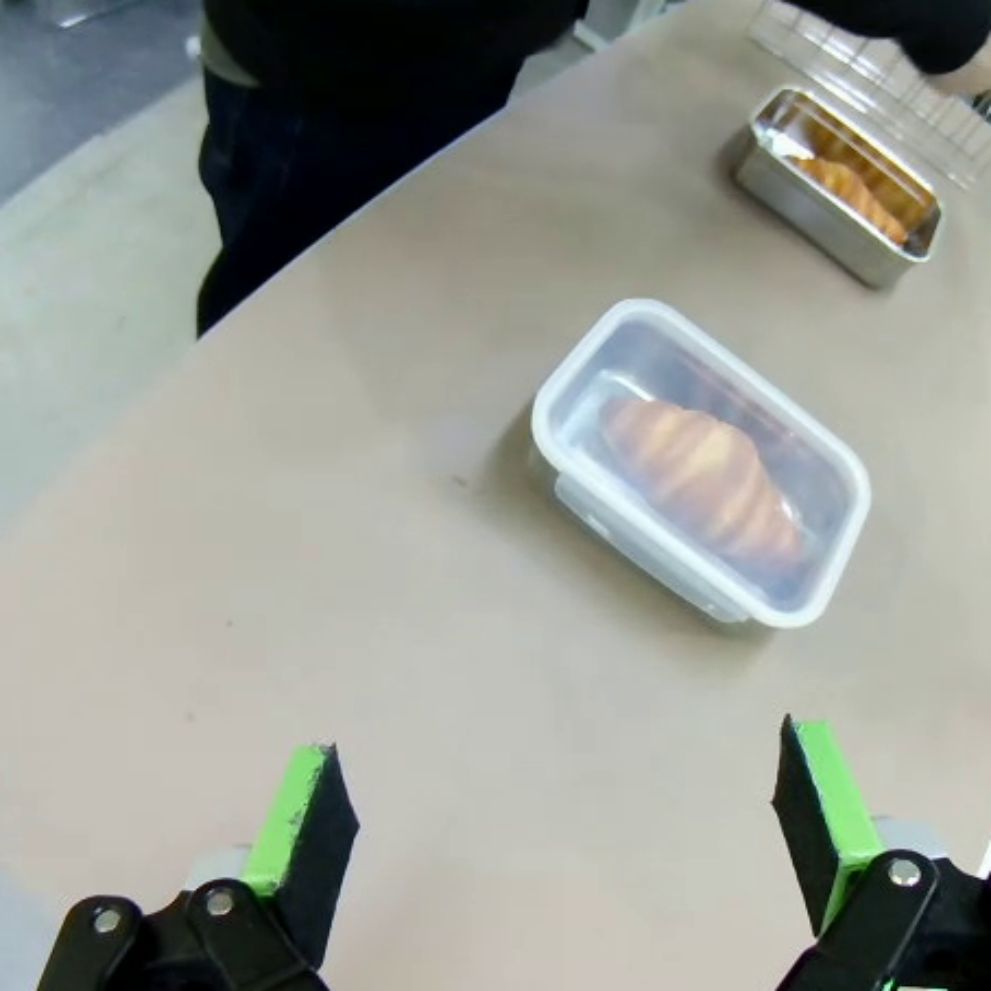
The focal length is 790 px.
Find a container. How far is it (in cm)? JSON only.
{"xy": [760, 557], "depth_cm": 44.5}
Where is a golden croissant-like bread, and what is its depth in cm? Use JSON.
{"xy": [699, 470], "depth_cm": 43.8}
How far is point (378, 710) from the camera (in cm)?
38.0
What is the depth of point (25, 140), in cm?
141.5
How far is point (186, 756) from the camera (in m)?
0.344
